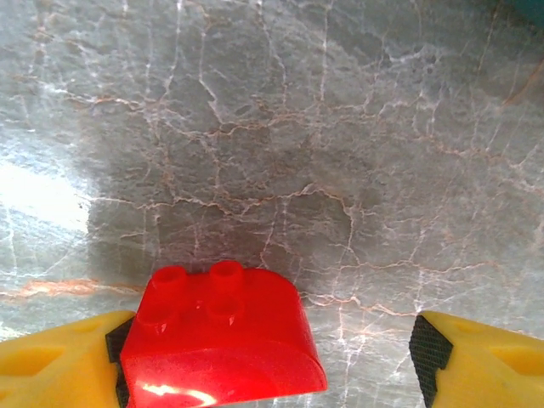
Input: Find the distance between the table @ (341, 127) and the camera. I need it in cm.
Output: Roughly 9.2 cm.
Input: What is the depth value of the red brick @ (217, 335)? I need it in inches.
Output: Roughly 3.1 in.
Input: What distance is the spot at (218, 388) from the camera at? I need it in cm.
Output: Roughly 7.9 cm.
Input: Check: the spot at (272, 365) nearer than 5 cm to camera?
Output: No.
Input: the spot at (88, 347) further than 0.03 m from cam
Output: Yes.
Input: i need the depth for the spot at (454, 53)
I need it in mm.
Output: Roughly 88 mm.
